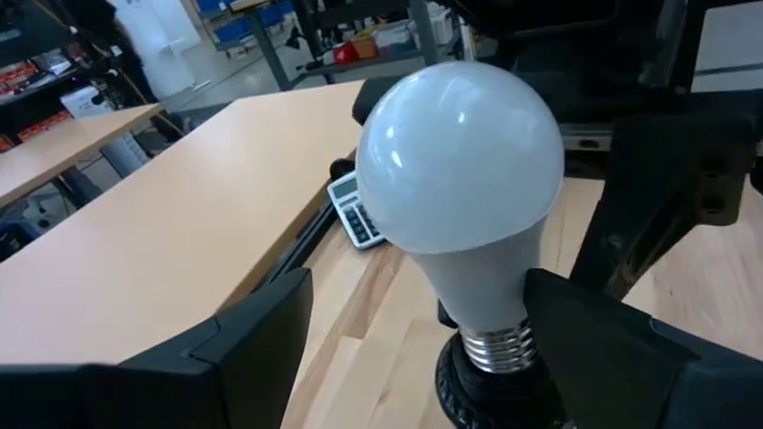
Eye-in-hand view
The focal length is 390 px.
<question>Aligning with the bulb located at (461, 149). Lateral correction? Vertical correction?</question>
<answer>Just 8 mm to the right and 40 mm up.</answer>
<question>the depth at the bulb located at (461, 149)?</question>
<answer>About 89 mm from the camera.</answer>
